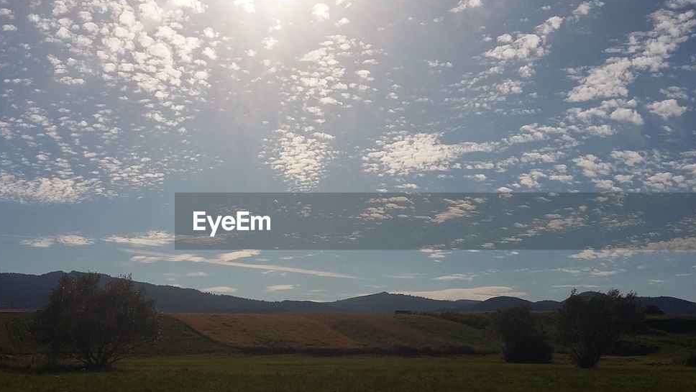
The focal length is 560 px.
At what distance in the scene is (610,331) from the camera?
6526 centimetres

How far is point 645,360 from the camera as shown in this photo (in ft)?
266

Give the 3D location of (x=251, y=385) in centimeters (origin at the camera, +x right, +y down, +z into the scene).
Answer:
(-582, 1140, 3303)

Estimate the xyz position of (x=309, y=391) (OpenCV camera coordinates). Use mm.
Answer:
(-2119, 10685, 30211)

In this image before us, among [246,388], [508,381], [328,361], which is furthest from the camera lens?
[328,361]

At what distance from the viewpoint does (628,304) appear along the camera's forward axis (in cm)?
6720

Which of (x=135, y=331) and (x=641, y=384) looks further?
(x=135, y=331)

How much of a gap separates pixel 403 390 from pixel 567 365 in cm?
4768

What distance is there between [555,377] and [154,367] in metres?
35.0

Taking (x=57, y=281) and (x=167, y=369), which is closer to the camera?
(x=167, y=369)

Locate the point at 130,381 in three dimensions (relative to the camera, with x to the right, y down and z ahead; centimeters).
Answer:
(-1377, 1175, 3439)

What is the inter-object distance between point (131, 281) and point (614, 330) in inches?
2142

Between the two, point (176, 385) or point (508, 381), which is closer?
point (176, 385)

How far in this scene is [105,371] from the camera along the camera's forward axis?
47444 mm

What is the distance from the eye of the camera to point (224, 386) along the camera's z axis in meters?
32.3

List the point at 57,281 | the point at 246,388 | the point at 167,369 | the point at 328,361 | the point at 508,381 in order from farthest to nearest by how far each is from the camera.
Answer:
the point at 328,361 → the point at 57,281 → the point at 167,369 → the point at 508,381 → the point at 246,388

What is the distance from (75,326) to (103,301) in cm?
383

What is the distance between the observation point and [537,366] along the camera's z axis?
6402 centimetres

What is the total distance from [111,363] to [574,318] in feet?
171

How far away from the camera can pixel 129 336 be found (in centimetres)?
5606

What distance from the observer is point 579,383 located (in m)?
39.0

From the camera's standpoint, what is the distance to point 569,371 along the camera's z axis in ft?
166

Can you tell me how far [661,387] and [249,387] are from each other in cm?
2614
